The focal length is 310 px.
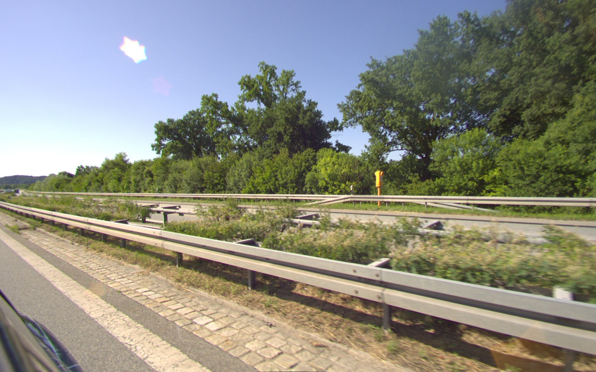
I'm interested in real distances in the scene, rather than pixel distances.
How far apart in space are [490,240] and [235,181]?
27.0m

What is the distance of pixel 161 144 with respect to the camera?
70.8 metres

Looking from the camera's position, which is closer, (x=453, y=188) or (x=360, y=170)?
(x=453, y=188)

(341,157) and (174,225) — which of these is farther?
(341,157)

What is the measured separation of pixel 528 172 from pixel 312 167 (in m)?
13.6

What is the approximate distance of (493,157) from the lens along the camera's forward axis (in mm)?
16453

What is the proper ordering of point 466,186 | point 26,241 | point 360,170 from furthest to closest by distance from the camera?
point 360,170, point 466,186, point 26,241

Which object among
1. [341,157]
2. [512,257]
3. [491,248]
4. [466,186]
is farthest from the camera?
[341,157]

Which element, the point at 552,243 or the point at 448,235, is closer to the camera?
the point at 552,243

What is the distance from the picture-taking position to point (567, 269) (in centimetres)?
208

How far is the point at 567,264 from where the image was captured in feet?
7.03

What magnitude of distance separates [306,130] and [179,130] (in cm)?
3941

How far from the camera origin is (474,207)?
14.6m

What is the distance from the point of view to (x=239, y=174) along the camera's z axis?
29.3 m

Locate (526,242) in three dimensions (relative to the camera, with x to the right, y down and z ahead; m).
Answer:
(2.18, 0.52, 2.89)

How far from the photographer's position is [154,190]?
40.0m

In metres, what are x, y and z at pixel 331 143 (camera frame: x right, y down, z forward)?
(5.29, -5.67, 43.38)

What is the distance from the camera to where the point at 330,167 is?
73.3 ft

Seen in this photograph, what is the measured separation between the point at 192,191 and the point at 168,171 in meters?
8.90

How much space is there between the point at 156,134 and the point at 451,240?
74.6 m

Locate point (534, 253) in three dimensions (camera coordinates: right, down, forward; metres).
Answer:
(1.91, 0.53, 2.46)

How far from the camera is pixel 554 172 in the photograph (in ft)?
44.4

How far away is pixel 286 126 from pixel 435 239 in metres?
36.5
